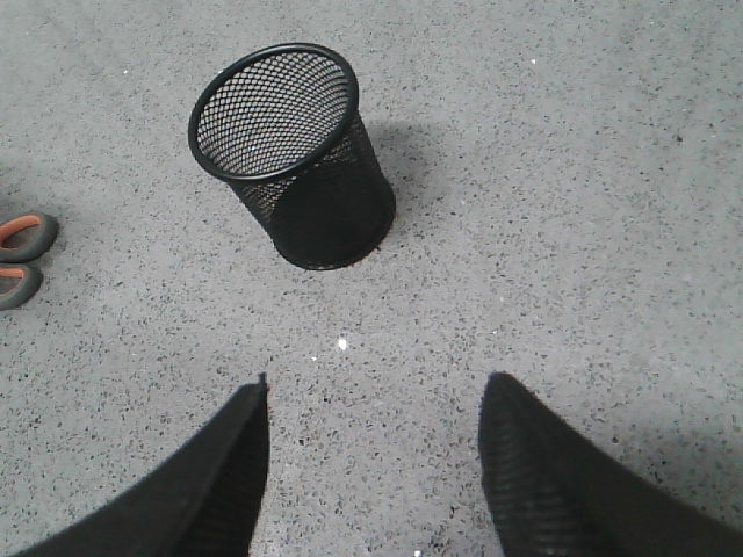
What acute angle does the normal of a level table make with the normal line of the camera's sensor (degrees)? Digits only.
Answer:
32
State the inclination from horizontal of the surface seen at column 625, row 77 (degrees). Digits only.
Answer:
0
